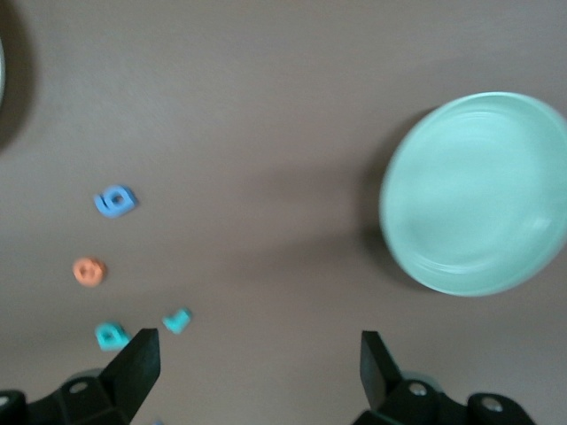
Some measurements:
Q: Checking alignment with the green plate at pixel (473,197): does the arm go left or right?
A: right
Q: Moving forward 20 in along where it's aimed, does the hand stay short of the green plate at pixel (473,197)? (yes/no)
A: no
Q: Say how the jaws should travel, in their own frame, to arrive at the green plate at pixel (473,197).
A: 8.0 in right, then 2.2 in up, then 7.4 in forward
